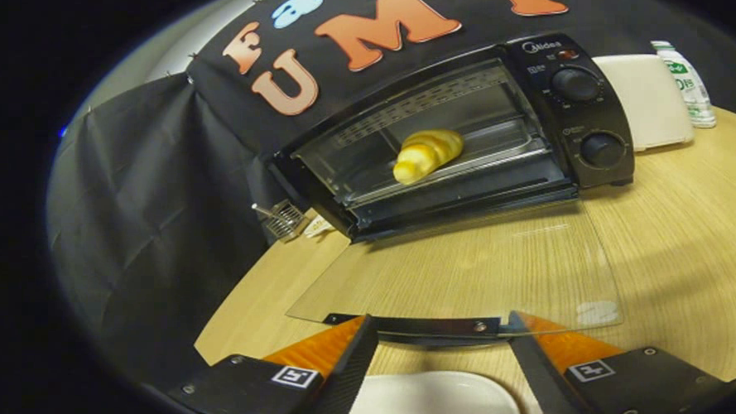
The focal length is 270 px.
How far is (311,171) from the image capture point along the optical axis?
1.127ft

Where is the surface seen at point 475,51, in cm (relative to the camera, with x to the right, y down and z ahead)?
(7.5, -14.7, 16.7)

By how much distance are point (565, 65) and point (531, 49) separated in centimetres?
3.0

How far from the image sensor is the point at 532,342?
8.8 cm

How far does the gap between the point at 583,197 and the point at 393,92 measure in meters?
0.222

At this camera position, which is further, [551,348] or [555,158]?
[555,158]

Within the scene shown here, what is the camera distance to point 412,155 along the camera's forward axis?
28.0 cm

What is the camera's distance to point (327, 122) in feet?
0.915

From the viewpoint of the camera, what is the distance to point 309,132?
0.974 feet

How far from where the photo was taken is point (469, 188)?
0.272 meters

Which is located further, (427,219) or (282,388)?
(427,219)

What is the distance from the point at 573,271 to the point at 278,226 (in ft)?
2.496

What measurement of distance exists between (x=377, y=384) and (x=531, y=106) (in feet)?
0.925

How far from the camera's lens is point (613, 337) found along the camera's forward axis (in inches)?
3.44

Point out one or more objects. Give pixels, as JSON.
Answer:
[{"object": "counter", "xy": [697, 249]}, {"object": "toaster oven", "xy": [465, 134]}]

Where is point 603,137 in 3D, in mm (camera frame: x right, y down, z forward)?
(185, -71, 146)

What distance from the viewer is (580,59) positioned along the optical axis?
0.393 ft

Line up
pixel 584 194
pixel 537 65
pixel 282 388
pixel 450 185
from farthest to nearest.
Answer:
pixel 450 185
pixel 584 194
pixel 537 65
pixel 282 388
